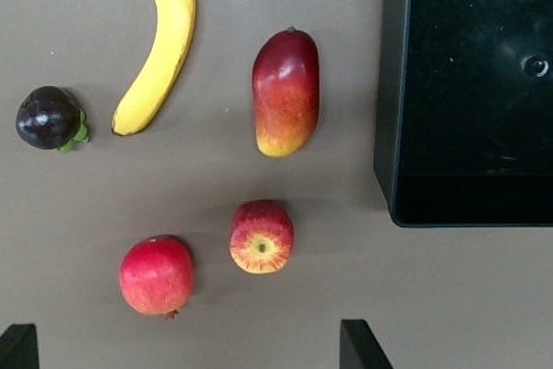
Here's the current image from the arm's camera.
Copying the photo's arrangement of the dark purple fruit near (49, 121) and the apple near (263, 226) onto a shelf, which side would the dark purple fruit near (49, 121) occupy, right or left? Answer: left
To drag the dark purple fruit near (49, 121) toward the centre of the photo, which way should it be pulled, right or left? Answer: right
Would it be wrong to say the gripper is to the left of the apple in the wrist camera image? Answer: no
